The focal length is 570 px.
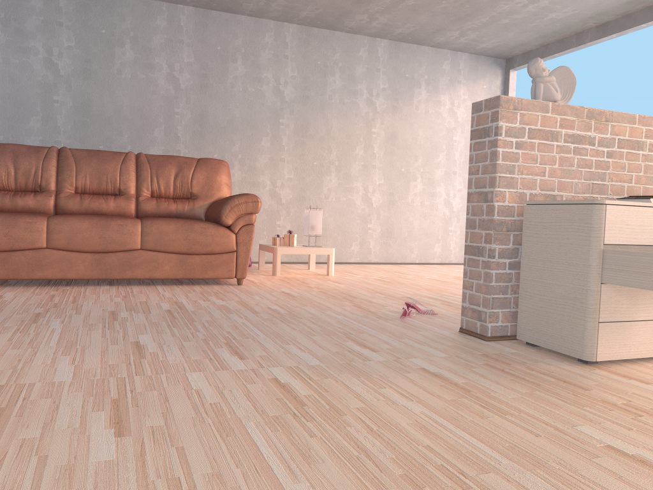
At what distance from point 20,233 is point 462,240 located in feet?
15.6

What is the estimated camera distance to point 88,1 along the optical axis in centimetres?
510

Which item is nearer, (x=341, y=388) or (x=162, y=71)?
(x=341, y=388)

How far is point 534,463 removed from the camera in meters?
1.22

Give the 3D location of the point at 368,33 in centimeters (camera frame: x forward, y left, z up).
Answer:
(601, -44, 225)

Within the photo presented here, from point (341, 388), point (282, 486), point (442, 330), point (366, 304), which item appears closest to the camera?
point (282, 486)

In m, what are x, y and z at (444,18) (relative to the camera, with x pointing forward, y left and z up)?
(5.49, -1.14, 2.19)

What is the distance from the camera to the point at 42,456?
1.16 meters

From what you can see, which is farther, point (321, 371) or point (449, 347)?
point (449, 347)

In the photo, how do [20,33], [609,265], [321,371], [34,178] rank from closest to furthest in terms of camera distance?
[321,371], [609,265], [34,178], [20,33]

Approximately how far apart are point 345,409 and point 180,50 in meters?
4.76

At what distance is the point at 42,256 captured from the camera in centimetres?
352

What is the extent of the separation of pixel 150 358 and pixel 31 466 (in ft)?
2.74

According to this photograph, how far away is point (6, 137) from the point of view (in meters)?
4.93

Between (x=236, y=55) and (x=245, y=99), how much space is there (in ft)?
1.42

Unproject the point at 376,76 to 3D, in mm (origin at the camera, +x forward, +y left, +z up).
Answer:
(6179, -547, 1836)

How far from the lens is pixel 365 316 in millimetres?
2941

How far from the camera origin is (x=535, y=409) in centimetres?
157

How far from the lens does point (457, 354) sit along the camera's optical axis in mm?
2188

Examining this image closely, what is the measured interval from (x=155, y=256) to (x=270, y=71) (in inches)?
109

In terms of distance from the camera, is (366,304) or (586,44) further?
(586,44)

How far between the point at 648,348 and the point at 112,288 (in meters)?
2.97

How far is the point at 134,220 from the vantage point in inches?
147
